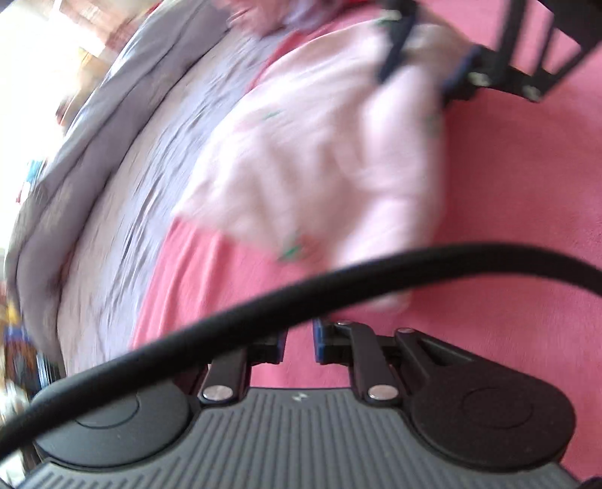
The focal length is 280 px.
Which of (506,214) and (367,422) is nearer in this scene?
(367,422)

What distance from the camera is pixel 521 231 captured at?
11.5 centimetres

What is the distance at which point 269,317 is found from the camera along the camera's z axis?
51 mm

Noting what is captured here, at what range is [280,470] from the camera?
3.8 cm

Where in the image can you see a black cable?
(339,278)

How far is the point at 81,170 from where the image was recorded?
0.547 meters

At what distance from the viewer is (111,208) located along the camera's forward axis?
499 millimetres

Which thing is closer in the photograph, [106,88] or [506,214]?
[506,214]

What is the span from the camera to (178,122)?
0.452 meters

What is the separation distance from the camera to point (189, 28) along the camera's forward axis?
56.6 centimetres

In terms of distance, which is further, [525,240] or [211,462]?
[525,240]

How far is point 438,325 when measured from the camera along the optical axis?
127 mm

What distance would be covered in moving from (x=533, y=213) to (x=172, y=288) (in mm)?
296

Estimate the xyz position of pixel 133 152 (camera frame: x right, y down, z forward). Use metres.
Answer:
(-0.401, -0.218, 0.554)

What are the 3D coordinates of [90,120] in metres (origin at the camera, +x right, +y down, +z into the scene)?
(-0.559, -0.324, 0.528)

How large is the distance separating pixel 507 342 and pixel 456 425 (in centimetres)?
9.0

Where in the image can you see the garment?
(331, 158)

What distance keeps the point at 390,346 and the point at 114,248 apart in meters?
0.479

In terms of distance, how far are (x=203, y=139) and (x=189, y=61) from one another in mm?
459
